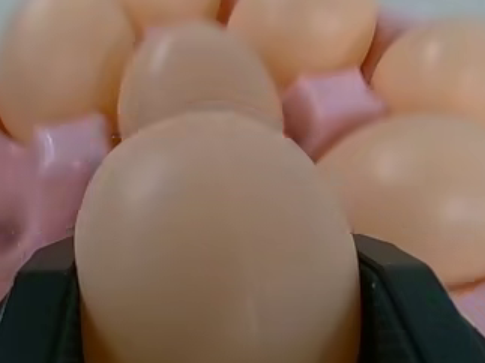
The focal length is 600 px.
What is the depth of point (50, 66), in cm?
13.7
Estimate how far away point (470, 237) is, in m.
0.11
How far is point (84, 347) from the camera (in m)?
0.08
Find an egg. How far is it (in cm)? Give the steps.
Location: (218, 251)
Edges: (86, 308), (358, 283)
Size in the image = √((358 − 86)² + (308 − 283)²) = 273 px
True size ≈ 3.5 cm
Depth = focal length × true size ÷ size in the image = 600 × 3.5 ÷ 273 = 7.7 cm
